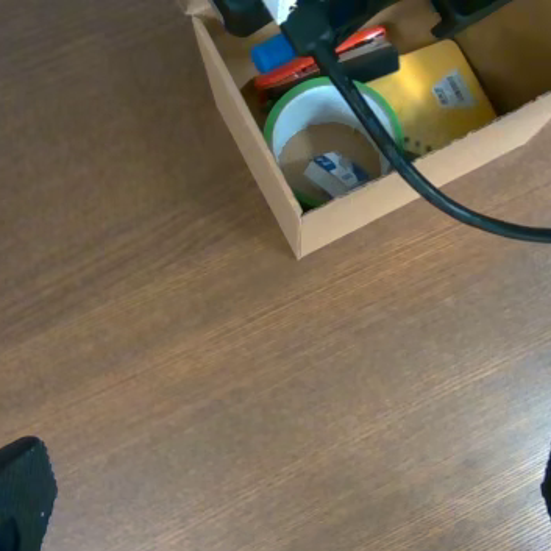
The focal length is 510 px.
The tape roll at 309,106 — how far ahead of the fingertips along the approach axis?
Along where the gripper points, the separation between its tips and the tape roll at 309,106 is 29.2 centimeters.
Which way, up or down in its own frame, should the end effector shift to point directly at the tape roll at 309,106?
For pointing at the tape roll at 309,106, the required vertical shift in gripper coordinates is up.
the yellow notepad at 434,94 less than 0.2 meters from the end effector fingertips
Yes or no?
no
